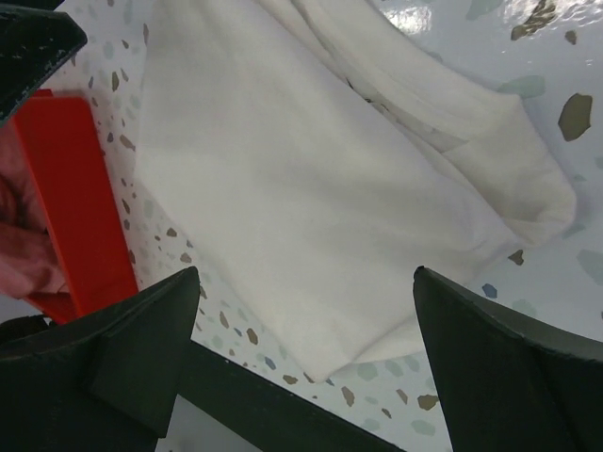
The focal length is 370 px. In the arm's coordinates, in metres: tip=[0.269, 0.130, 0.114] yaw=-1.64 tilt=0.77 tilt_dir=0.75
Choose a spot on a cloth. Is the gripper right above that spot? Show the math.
Cloth: pixel (325, 160)
Where the gripper would land: (405, 208)
Offset right in the picture ≈ -0.050 m
Offset up in the picture ≈ 0.027 m
Picture right, in the arm's axes = (cos(yaw), sin(yaw)) = (cos(-1.64), sin(-1.64)) = (-0.069, -0.998)
Picture up, in the arm's axes = (-sin(yaw), cos(yaw)) = (0.998, -0.069)
Move = offset right × picture right + offset up × picture up = -0.050 × (-0.069, -0.998) + 0.027 × (0.998, -0.069) = (0.030, 0.048) m
Goal = tip + move = (0.269, 0.130) + (0.030, 0.048) = (0.299, 0.178) m
Distance to move = √(0.030² + 0.048²) = 0.057 m
Lined up (within 0.02 m)? 0.057 ≥ 0.02, so no
